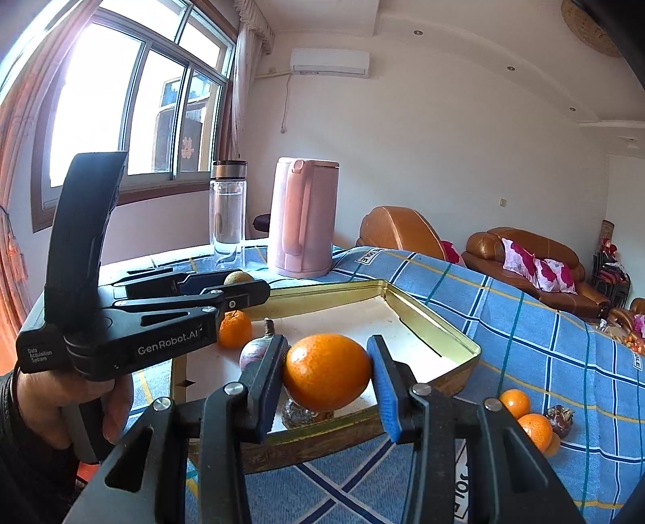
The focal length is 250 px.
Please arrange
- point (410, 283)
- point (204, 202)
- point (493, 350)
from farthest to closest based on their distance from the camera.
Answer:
point (204, 202) → point (410, 283) → point (493, 350)

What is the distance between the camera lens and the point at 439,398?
0.069 m

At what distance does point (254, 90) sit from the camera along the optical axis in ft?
6.615

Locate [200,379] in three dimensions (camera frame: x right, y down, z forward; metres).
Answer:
(-0.120, 0.098, 0.202)

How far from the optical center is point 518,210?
7.207 ft

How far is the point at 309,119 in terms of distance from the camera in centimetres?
213.5

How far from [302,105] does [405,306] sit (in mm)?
2523

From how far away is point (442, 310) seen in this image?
1.157 ft

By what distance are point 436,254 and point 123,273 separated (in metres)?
1.288

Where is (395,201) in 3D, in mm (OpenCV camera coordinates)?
(717, -773, 2377)

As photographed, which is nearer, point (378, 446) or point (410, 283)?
point (378, 446)

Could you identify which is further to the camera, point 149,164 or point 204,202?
point 204,202

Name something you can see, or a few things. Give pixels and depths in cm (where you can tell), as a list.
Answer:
- purple fruit (252, 355)
- dark fruit (560, 419)
- large orange (326, 377): 9.1 cm

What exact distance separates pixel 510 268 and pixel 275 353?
2450mm

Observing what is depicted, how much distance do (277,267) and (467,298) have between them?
0.358m

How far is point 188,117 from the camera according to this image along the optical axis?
1499 millimetres

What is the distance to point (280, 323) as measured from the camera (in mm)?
312

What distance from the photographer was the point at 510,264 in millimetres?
1837
